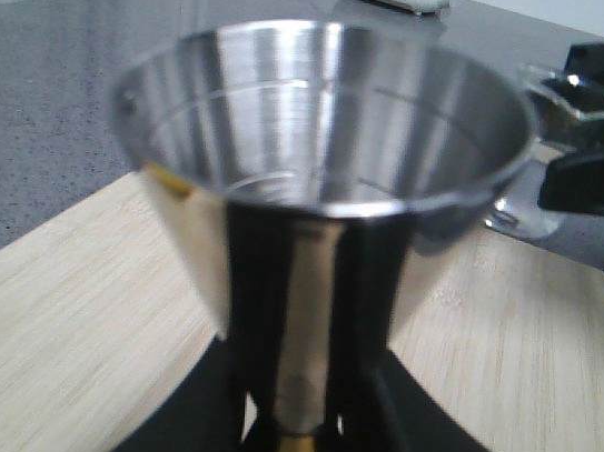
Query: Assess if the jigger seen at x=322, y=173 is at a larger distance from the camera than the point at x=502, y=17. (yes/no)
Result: No.
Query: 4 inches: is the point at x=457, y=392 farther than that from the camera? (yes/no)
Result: Yes.
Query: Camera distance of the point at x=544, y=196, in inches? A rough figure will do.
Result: 8 inches.
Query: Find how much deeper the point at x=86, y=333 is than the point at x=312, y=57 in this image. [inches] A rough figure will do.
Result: 5 inches.
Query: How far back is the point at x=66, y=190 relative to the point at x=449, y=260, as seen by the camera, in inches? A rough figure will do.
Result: 10 inches.
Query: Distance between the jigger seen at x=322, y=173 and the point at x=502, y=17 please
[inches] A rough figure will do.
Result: 47 inches.
